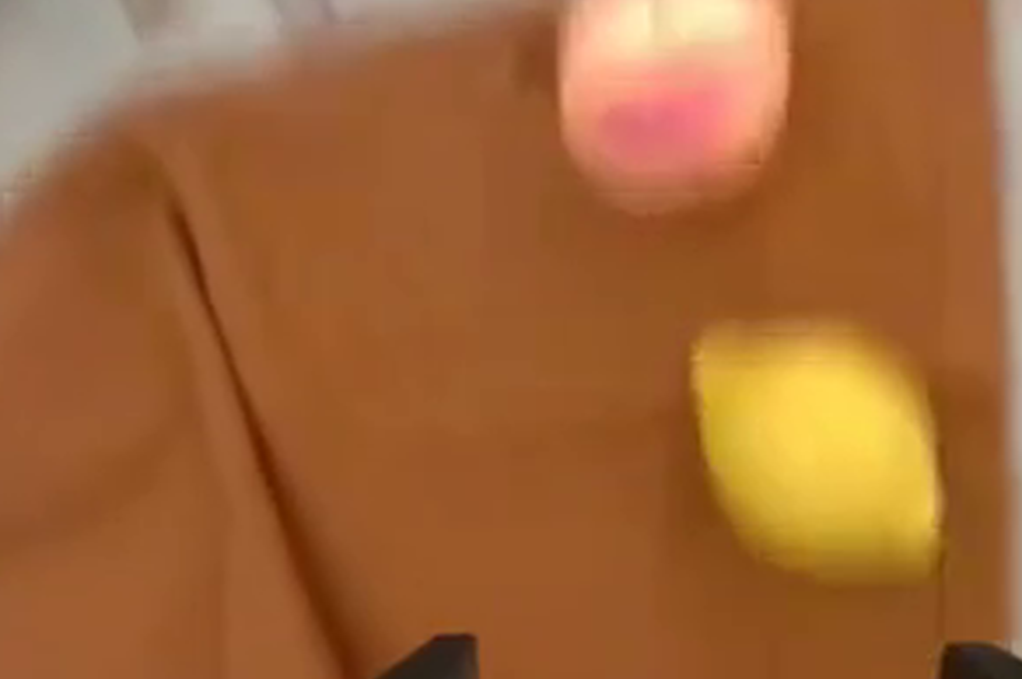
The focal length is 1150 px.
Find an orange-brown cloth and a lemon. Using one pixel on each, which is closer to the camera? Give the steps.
Orange-brown cloth: at (292, 439), depth: about 30.0 cm
Lemon: at (813, 397), depth: about 22.5 cm
Comparison: 22.5 < 30.0
Closer: lemon
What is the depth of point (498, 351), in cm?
28.8
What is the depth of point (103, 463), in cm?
32.5
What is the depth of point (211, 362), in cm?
29.9
